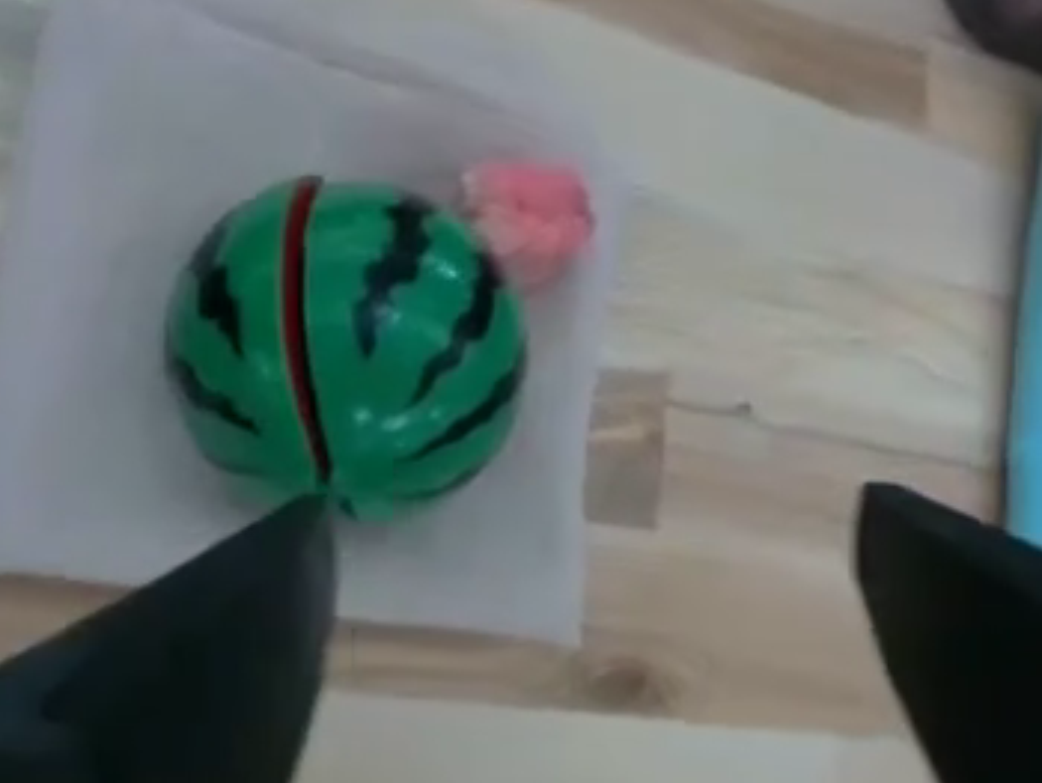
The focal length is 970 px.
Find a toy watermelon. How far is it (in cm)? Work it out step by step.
Location: (346, 334)
Edge pixels: (173, 295), (517, 391)
Size in pixels = √((517 - 173)² + (391 - 295)²) = 357 px
Actual size ≈ 5.8 cm
Distance from the camera = focal length × actual size / size in pixels = 970 × 5.8 / 357 = 15.8 cm
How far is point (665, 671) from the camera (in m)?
0.234
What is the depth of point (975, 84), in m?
0.313
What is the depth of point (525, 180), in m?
0.200
